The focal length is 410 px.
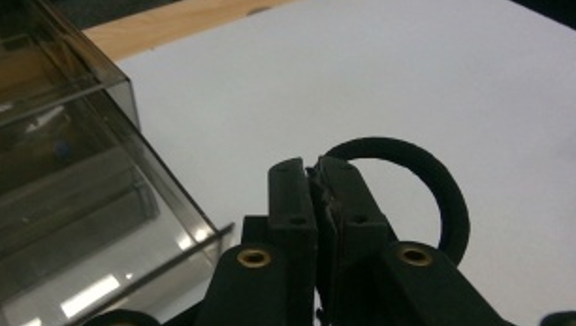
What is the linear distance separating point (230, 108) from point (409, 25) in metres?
0.234

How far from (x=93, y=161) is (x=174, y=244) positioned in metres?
0.072

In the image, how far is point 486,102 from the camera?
1.205ft

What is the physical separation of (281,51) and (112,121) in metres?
0.234

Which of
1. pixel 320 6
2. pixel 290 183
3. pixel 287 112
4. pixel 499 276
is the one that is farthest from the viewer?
pixel 320 6

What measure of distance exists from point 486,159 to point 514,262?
9.0 centimetres

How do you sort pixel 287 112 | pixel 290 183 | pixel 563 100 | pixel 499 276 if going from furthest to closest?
pixel 563 100 > pixel 287 112 > pixel 499 276 > pixel 290 183

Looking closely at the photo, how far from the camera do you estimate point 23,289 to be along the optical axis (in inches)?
8.10

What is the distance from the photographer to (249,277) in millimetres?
66

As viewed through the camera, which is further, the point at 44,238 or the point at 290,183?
the point at 44,238

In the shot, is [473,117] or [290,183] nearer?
[290,183]

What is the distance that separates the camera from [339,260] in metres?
0.079

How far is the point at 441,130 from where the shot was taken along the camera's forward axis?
33.5 centimetres

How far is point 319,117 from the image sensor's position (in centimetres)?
33.2

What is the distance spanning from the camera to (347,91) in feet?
1.175

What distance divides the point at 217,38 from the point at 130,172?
0.721 feet

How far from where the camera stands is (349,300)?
81 millimetres

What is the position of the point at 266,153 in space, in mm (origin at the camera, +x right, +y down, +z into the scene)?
(-16, -7, 299)

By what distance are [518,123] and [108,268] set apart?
13.22 inches

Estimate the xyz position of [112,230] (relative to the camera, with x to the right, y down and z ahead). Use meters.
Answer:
(-0.100, 0.039, 0.227)

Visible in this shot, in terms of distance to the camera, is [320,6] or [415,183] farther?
[320,6]

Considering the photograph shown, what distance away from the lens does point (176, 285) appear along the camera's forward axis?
14.3 centimetres

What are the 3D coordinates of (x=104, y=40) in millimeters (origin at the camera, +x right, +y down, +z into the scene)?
(-186, -124, 410)
